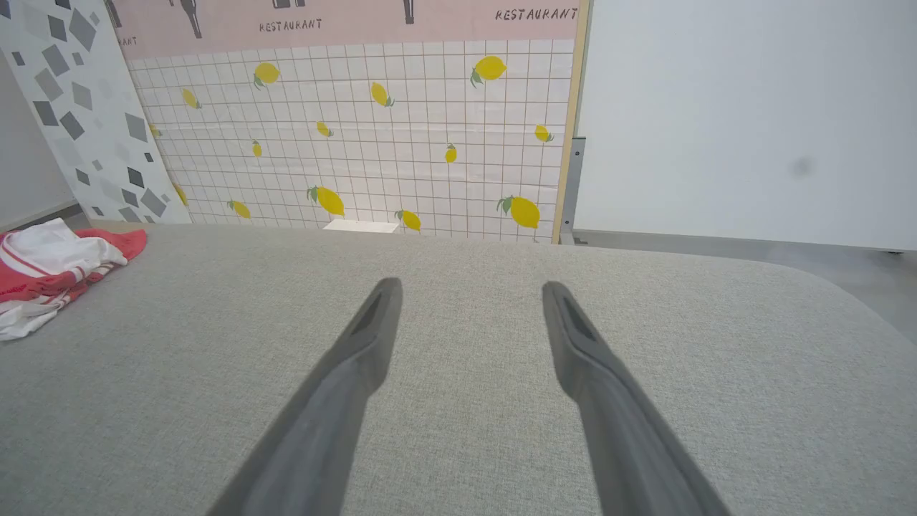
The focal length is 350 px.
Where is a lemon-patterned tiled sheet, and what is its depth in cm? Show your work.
Pixel: (402, 133)
Edges: (350, 45), (350, 218)
Size in pixels = 218 − 45 = 173 px
Physical size ≈ 46.4 cm
Depth = focal length × physical size / size in pixels = 350 × 46.4 / 173 = 93.9 cm
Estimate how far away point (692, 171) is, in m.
1.009
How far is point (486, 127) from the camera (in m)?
0.881
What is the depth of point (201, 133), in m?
1.039
